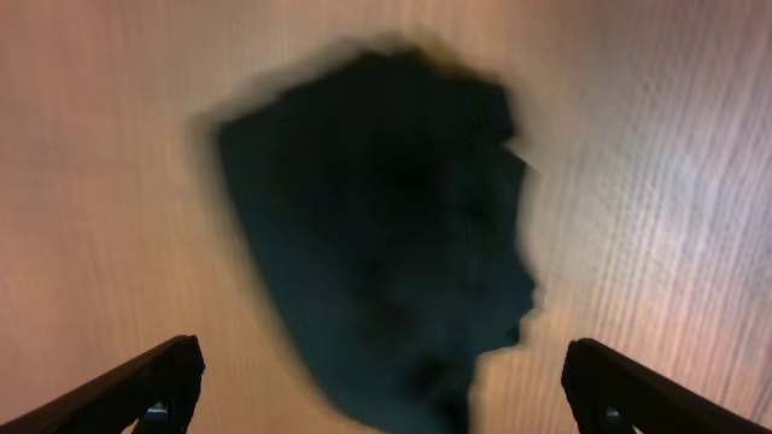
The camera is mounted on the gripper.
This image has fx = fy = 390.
### Does the hand's line of travel pass the black cloth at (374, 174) at a distance of 0.03 m or less?
Yep.

### By how much should the gripper move forward to bring its tips level with the black cloth? (in m) Round it.
Roughly 0.10 m.

